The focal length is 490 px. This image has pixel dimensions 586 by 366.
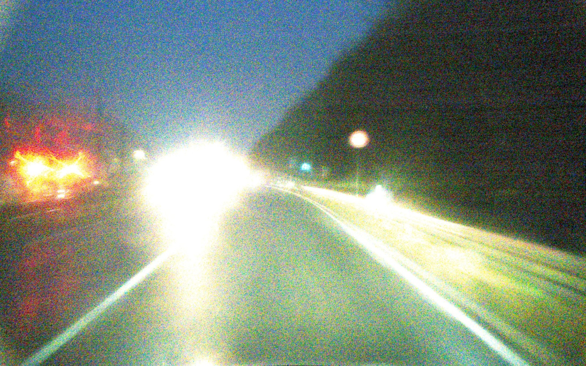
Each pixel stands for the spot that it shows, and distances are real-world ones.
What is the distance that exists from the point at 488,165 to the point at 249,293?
51.9ft

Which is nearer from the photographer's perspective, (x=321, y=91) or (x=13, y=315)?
(x=13, y=315)

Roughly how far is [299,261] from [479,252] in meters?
3.20

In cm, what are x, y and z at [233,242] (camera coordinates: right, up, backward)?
(-153, -142, -1171)

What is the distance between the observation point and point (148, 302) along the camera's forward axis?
613 centimetres

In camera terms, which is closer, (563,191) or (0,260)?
(0,260)

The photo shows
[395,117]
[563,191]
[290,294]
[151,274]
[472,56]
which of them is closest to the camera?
[290,294]

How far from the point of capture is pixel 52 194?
17133mm

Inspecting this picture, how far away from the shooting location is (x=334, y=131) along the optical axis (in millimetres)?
19209

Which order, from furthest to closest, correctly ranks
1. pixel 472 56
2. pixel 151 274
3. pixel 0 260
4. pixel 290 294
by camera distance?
pixel 472 56 → pixel 0 260 → pixel 151 274 → pixel 290 294

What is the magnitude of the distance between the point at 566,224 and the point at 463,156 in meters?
14.0

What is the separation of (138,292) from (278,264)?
8.89 feet

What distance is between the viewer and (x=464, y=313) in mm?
5703

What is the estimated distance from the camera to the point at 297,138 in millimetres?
19002

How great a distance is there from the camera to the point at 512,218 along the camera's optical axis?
1143 centimetres

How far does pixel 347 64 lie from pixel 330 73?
72cm

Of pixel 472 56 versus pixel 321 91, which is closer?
pixel 472 56

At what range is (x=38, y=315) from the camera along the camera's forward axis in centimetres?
558

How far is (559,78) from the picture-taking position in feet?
40.0

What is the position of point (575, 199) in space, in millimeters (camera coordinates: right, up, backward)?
(5444, -364, -9673)

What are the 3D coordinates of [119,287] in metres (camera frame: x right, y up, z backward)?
(-2.47, -1.41, -6.82)

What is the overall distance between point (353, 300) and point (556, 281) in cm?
233

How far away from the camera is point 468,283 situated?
665 centimetres
